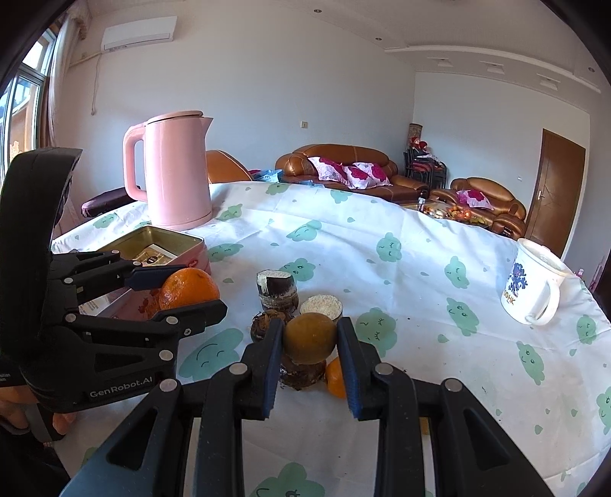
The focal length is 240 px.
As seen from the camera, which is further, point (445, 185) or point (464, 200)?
point (445, 185)

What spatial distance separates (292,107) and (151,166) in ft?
8.939

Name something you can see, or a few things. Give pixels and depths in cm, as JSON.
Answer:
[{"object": "dull brownish-yellow round fruit", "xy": [310, 338], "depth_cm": 10.8}]

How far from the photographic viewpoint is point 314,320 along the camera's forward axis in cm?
11.4

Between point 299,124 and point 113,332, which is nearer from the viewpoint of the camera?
point 113,332

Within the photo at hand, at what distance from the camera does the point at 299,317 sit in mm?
116

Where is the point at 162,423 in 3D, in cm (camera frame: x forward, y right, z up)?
(4.6, -4.2, -4.6)

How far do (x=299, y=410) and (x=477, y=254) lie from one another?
0.362m

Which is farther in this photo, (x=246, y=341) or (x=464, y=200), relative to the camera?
(x=464, y=200)

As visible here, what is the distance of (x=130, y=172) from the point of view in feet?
1.171

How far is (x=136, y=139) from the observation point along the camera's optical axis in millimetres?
328

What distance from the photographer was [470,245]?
1.087 ft

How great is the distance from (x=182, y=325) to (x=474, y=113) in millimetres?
4676

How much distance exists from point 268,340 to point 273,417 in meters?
0.085

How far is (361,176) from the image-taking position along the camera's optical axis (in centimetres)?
260.9

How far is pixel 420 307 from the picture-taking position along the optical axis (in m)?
0.249

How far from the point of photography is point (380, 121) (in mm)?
3286

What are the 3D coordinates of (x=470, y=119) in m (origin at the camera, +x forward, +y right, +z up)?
(2.757, 2.809, 2.499)
